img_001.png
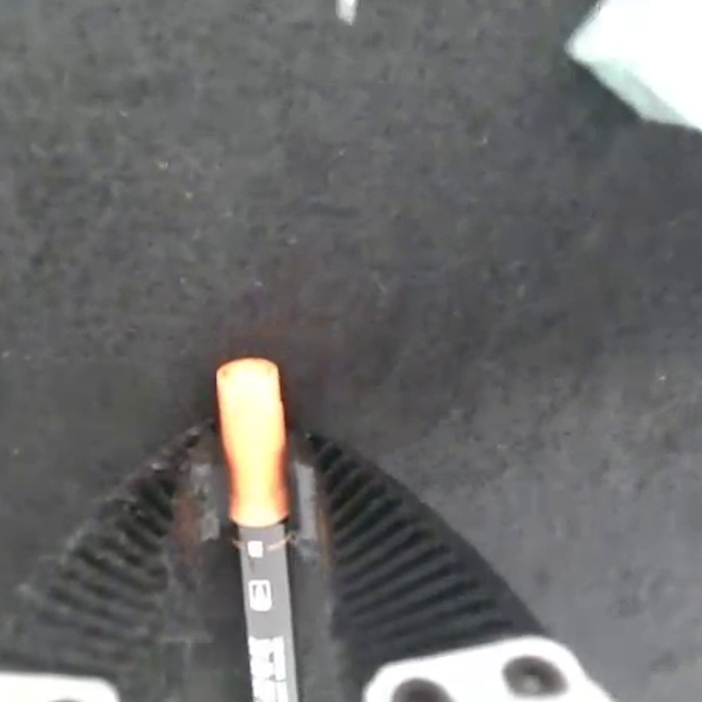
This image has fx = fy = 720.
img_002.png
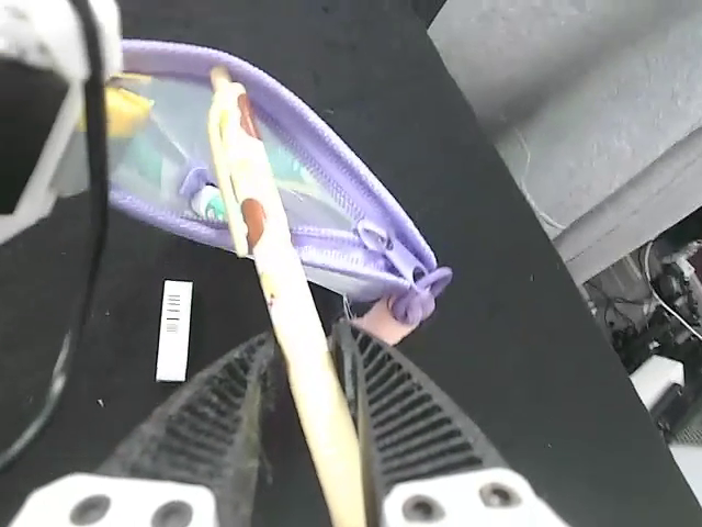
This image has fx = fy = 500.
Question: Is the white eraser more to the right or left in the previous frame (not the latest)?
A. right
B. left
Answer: A

